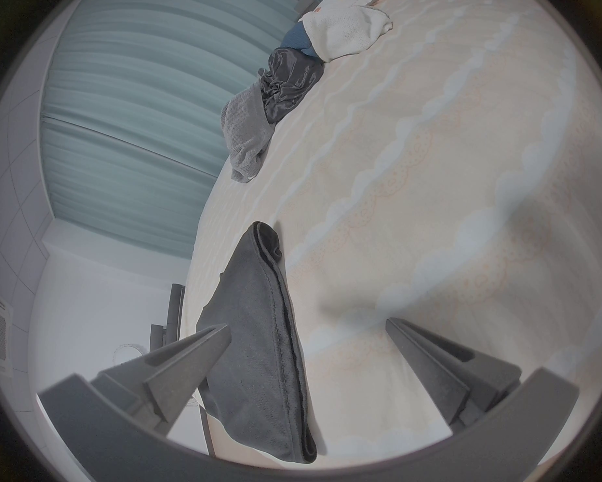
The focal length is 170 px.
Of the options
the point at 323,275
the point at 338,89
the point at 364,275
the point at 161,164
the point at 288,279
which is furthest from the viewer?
the point at 161,164

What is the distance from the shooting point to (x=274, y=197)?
0.225 metres

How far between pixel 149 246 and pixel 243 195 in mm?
2723

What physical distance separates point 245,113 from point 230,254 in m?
0.308

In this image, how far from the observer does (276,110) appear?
313 millimetres

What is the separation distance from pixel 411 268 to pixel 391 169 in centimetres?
6.6

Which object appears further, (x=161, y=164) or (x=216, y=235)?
(x=161, y=164)

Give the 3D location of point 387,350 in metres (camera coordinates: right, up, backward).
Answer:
(0.046, -0.058, -0.073)

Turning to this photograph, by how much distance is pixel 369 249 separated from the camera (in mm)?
100

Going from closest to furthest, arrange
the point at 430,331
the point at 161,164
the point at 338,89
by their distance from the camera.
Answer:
the point at 430,331 → the point at 338,89 → the point at 161,164

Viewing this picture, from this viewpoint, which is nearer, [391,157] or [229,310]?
[391,157]

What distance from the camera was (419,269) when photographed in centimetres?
7.4

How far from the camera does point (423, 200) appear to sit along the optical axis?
3.11 inches

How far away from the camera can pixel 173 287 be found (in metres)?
2.089

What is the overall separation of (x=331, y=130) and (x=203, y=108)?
1502 mm

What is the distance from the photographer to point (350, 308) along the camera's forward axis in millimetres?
99

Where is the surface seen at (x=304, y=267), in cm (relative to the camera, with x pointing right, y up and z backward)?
(0.3, -2.2, -14.3)

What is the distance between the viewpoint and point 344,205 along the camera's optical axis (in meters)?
0.125

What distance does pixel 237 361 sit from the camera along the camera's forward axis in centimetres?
16.5

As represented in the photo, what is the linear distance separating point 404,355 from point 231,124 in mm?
437

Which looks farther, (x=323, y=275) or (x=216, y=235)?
(x=216, y=235)

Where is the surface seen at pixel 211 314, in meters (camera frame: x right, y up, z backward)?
(-0.150, -0.123, -0.249)

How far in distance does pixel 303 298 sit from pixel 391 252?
0.078 m
